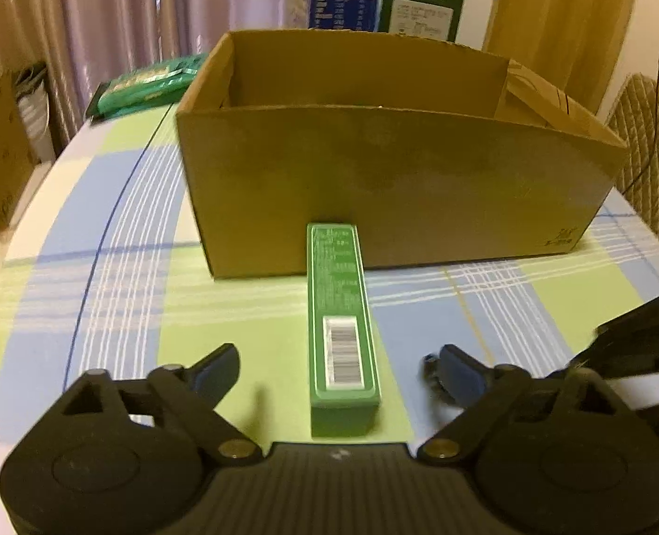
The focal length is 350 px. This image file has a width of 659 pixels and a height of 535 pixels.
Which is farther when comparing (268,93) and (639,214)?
(639,214)

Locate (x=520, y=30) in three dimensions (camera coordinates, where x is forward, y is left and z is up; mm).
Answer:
(552, -417, 525)

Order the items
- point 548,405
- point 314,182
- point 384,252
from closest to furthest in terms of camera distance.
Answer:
point 548,405, point 314,182, point 384,252

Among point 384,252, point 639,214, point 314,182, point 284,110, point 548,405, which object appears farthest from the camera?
point 639,214

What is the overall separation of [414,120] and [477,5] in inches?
27.06

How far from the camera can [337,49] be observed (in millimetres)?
313

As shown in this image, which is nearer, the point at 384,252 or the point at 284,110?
the point at 284,110

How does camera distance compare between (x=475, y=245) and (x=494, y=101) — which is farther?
(x=494, y=101)

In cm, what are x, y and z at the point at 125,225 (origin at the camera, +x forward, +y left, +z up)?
(27.5, 18.4, 3.7)

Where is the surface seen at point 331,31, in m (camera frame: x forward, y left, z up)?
(0.297, 0.000, 0.240)

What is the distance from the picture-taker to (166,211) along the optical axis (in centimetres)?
29.0

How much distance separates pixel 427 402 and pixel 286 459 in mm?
157

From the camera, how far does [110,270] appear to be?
0.788 feet

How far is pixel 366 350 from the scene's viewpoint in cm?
14.4

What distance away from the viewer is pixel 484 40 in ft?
1.905

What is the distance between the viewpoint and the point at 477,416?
0.070 metres

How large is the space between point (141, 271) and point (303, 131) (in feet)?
0.553

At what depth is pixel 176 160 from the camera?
0.346 meters

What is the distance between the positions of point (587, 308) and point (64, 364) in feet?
1.370

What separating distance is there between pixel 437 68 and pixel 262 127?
0.928ft

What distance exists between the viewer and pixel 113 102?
0.401m

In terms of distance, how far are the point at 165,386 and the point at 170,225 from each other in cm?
22.8

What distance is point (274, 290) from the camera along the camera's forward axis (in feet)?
0.793
